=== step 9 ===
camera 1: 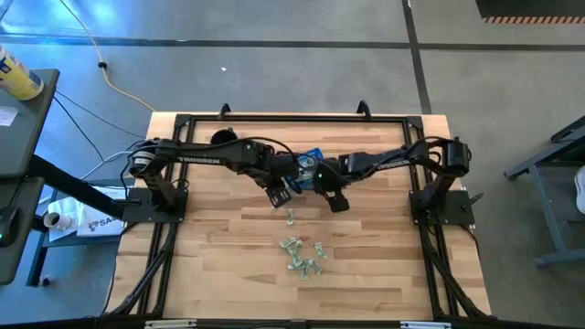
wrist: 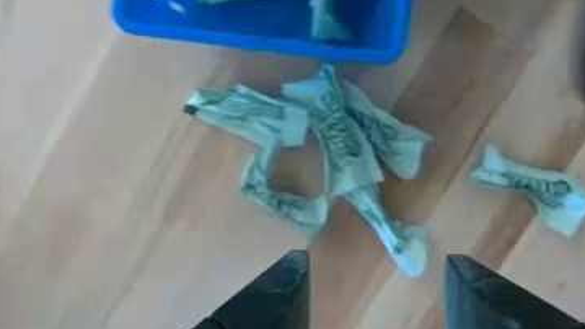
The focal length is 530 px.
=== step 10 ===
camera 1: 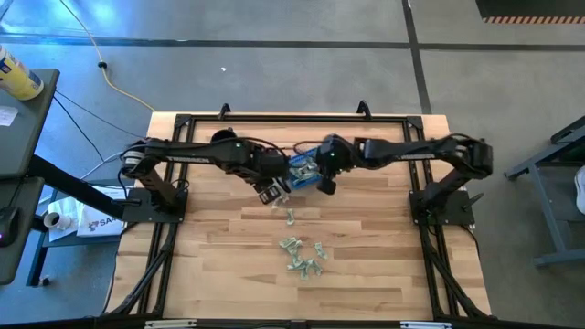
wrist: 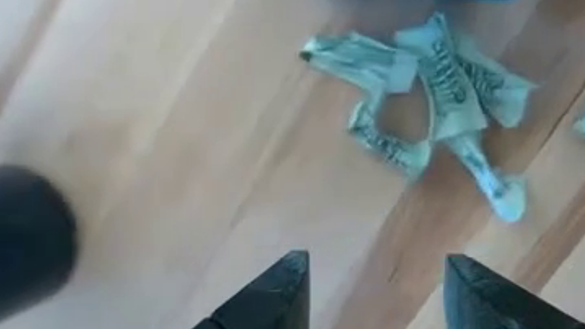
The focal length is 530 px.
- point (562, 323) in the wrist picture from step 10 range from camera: 0.072 m
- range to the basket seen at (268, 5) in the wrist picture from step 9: 0.261 m
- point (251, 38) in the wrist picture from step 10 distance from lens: 0.293 m
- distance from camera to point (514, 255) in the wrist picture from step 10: 0.266 m
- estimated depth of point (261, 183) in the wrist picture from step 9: 0.252 m
